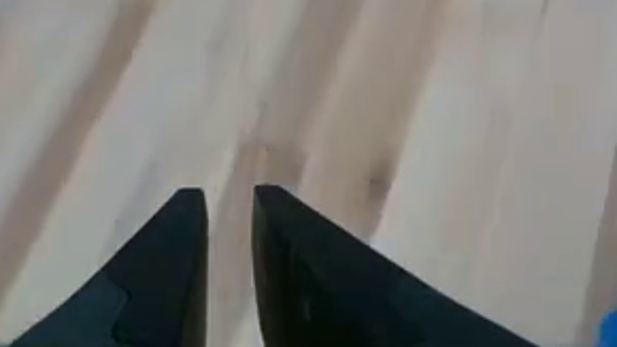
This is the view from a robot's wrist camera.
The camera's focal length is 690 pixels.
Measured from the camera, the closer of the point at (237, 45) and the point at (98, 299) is the point at (98, 299).
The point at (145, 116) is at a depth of 39 cm.
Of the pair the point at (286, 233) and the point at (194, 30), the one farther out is the point at (194, 30).
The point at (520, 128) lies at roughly 34 cm from the camera.
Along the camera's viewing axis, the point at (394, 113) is 36 cm out.
